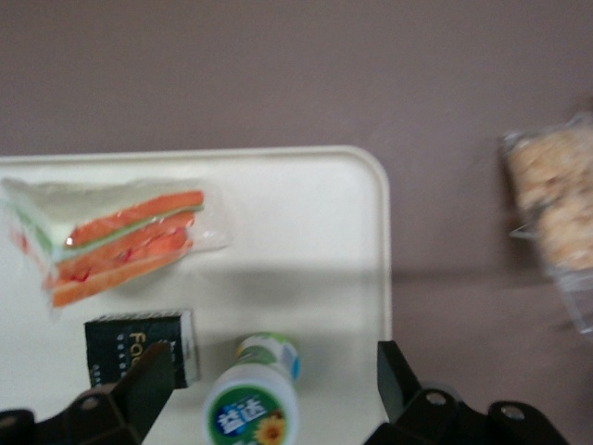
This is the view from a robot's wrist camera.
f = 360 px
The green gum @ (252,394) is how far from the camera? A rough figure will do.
198 mm
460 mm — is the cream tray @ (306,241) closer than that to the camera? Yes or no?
yes
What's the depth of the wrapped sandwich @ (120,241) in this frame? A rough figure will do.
209 mm
